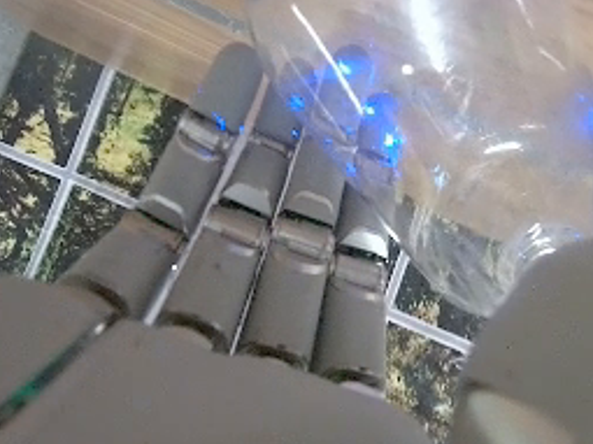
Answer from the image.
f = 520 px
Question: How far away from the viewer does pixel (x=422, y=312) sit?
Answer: 522 millimetres.

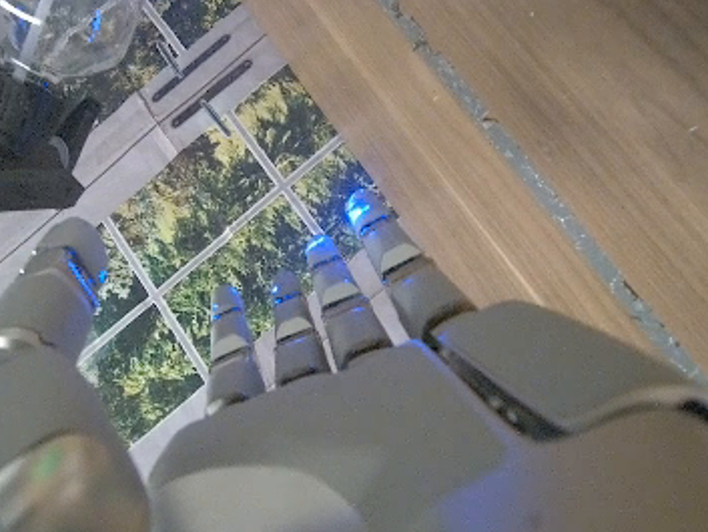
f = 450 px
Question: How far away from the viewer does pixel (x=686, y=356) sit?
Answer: 259 millimetres.

